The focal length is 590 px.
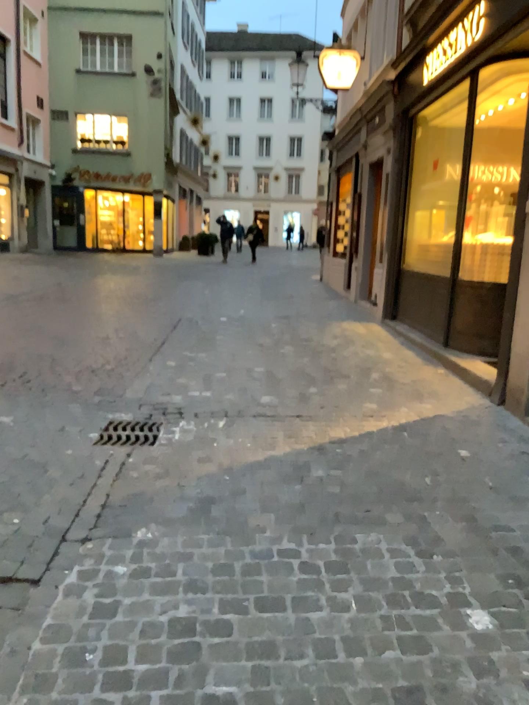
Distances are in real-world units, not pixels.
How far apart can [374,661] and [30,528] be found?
1.43 m

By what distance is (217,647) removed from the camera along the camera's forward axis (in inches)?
68.7

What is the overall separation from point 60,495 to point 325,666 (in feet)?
4.83

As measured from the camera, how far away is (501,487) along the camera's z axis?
278cm

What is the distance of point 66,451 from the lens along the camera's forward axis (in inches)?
123

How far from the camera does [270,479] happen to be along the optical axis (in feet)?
9.43

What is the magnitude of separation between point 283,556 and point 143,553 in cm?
53

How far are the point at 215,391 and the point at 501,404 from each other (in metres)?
2.00

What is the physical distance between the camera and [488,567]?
2.17 meters

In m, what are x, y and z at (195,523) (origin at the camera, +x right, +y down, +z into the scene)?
(-0.28, 0.74, 2.44)

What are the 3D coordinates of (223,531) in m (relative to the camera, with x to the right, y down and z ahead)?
(-0.16, 0.76, 2.38)

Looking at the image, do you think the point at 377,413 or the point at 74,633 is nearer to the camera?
the point at 74,633

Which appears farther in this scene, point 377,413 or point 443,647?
point 377,413

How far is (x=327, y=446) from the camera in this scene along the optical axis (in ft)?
10.8

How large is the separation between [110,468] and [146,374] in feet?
5.54

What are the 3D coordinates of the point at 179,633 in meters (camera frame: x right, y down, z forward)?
(-0.26, 0.88, 1.79)

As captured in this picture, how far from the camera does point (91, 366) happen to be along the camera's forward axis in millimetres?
4715

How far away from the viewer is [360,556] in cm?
223

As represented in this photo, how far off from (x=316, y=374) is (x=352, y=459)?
1.61 meters

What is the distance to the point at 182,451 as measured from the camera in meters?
3.19
